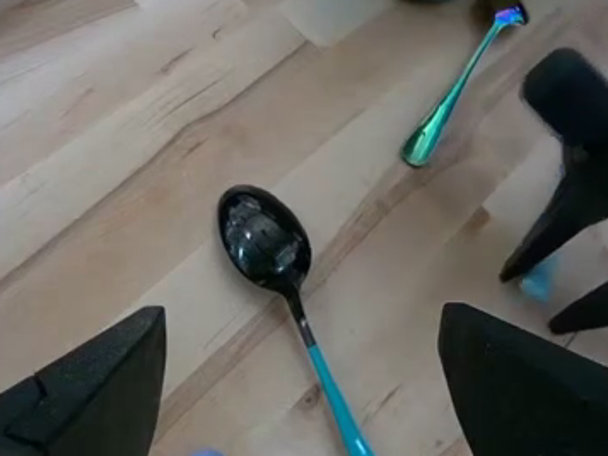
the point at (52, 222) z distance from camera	26.3 cm
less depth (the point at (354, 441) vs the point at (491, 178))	the point at (354, 441)
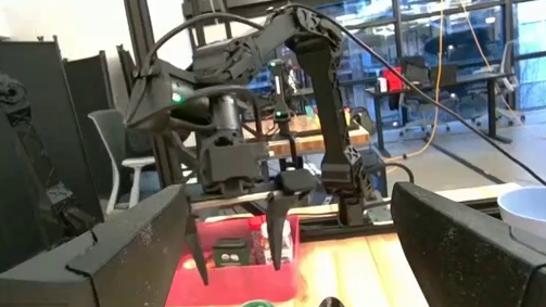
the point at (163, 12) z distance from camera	372.8 cm
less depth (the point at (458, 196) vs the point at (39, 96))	the point at (458, 196)
